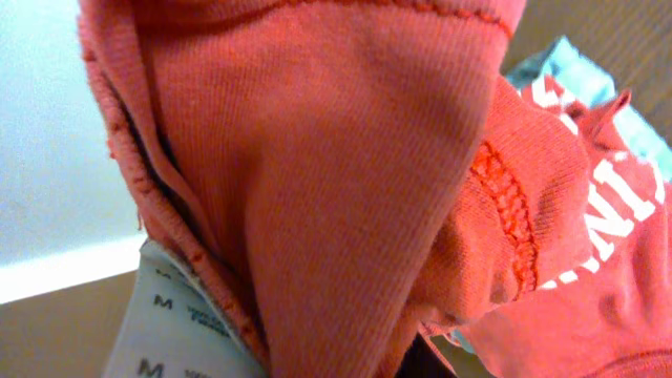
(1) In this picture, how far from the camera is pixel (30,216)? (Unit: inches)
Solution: 11.9 inches.
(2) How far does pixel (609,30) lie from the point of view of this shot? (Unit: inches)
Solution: 10.3 inches.
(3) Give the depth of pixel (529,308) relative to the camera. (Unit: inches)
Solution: 8.9 inches.
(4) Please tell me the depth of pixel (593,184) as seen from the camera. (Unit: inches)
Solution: 7.1 inches.
